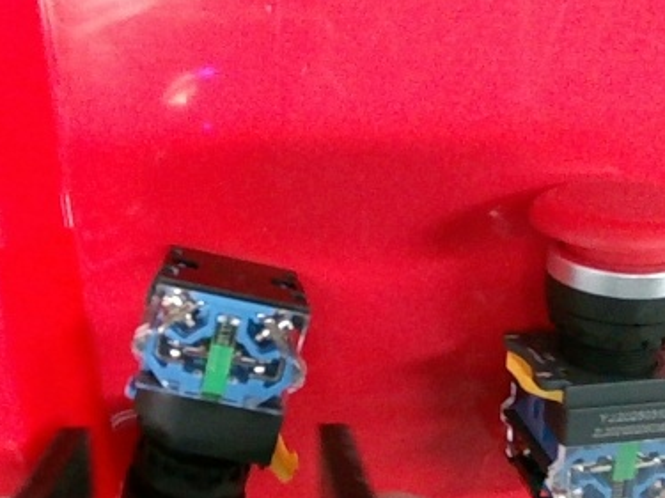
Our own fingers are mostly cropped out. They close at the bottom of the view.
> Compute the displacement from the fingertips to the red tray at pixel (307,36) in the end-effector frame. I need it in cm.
2.4 right, 10.7 up, 0.0 forward
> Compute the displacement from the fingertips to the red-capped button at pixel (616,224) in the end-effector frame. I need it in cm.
8.7 right, 6.5 up, 1.6 back
